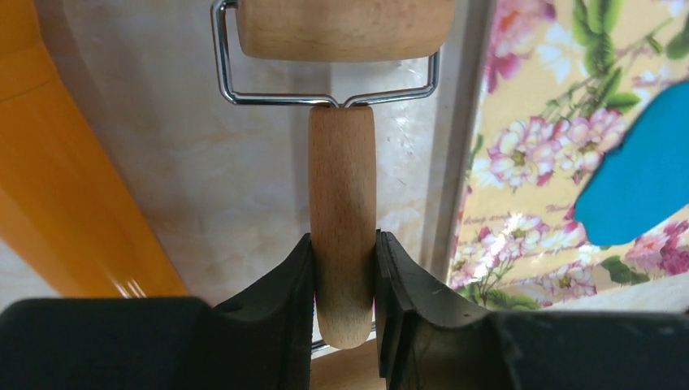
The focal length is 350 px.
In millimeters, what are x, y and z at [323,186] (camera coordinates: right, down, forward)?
(-9, -3, 115)

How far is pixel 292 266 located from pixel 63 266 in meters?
0.068

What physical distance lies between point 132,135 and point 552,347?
136 mm

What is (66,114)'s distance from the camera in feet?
0.309

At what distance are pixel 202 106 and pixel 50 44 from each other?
44 mm

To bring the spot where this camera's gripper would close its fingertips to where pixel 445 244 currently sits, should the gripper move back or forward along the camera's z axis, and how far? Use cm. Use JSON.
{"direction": "forward", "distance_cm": 4.2}

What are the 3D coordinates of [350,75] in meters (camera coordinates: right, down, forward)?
(0.000, -0.044, 0.130)

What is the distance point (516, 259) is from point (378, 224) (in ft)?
0.320

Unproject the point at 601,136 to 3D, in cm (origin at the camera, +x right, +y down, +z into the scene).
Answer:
(12.5, -2.9, 17.3)

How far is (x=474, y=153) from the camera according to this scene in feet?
0.525

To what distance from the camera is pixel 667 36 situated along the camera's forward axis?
0.152 m

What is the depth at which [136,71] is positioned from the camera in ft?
0.369

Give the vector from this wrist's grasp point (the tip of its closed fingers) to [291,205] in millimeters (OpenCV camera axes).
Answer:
(-26, -14, 4)

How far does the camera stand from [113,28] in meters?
0.105

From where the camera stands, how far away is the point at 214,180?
0.139m

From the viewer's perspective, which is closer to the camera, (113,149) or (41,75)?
(41,75)

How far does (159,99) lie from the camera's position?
11.8 centimetres

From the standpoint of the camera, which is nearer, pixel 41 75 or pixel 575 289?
pixel 41 75

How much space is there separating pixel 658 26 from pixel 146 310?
207 millimetres

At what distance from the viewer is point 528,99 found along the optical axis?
0.152m

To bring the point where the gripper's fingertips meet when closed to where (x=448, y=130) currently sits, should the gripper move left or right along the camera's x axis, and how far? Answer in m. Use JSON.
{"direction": "right", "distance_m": 0.043}

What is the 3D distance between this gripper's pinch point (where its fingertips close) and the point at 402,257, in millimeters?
40

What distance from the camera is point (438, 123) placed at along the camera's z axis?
0.150 m

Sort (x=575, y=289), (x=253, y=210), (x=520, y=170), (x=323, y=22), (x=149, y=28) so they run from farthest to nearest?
(x=575, y=289) → (x=520, y=170) → (x=253, y=210) → (x=149, y=28) → (x=323, y=22)

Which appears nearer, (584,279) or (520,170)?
(520,170)

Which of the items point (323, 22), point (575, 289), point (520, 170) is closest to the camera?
point (323, 22)

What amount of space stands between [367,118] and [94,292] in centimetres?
10.4
